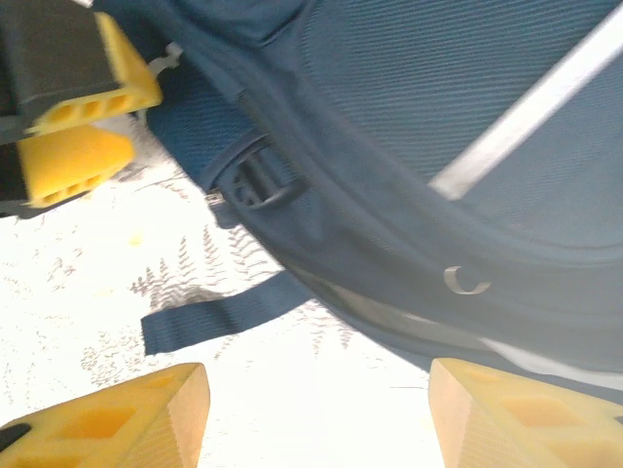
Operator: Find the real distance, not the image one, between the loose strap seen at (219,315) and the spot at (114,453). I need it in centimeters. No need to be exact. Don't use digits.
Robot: nineteen centimetres
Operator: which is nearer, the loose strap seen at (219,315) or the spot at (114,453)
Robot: the spot at (114,453)
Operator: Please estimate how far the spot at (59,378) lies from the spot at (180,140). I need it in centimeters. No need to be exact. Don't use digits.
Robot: eighteen centimetres
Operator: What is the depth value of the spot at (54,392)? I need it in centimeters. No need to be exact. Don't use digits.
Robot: twenty-five centimetres
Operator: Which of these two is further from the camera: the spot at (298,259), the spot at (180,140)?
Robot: the spot at (180,140)
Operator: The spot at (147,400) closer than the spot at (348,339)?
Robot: yes
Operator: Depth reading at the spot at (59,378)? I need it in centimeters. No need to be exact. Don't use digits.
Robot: twenty-five centimetres
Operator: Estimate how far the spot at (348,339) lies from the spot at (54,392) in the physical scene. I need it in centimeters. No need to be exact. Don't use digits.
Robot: twenty centimetres
